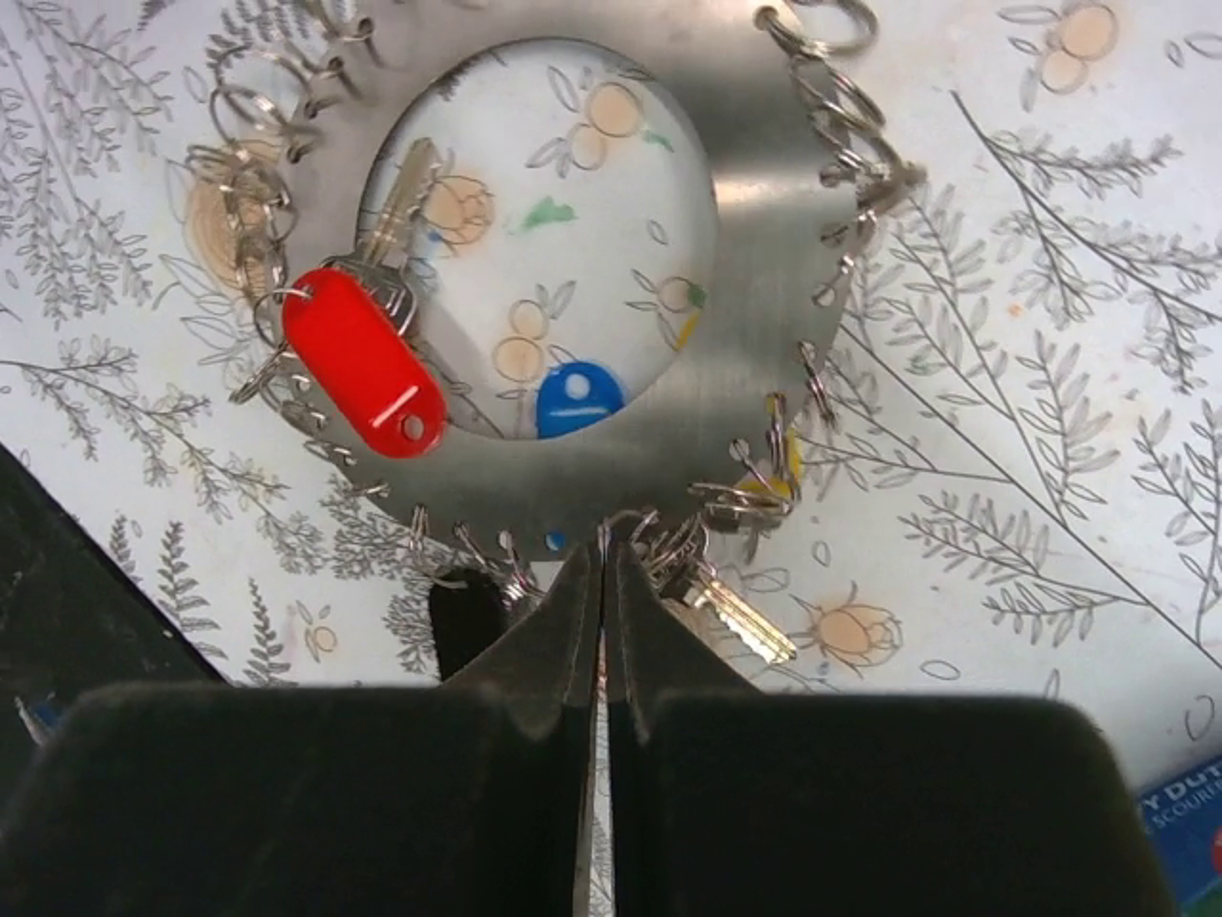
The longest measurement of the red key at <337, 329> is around 50 mm.
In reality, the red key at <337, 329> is 22 mm wide.
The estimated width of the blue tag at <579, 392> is 20 mm.
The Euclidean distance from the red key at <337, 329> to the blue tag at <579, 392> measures 58 mm.
